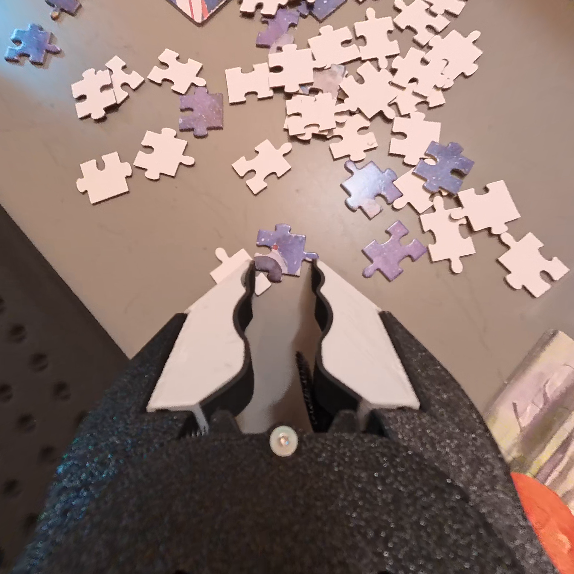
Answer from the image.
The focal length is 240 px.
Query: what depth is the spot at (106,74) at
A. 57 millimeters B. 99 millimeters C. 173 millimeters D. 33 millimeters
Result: C.
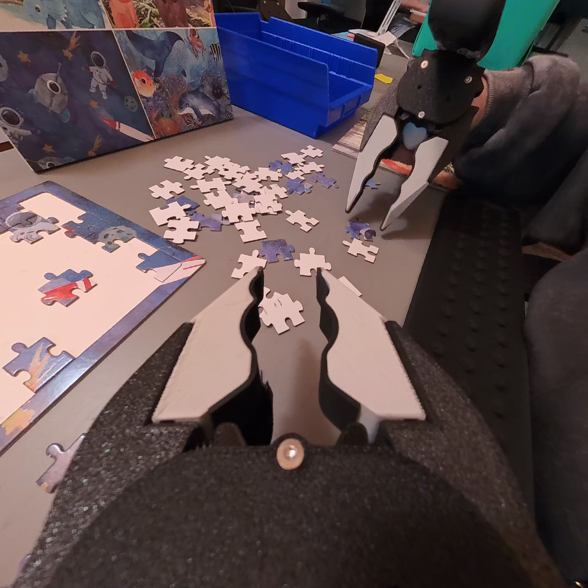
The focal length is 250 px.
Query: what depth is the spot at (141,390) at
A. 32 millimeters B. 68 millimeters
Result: B.
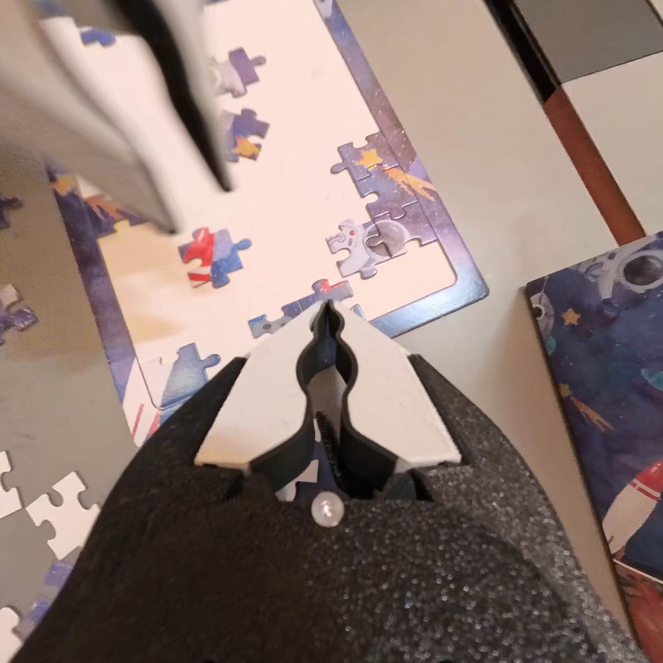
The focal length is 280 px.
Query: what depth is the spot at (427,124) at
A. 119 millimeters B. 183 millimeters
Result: B.
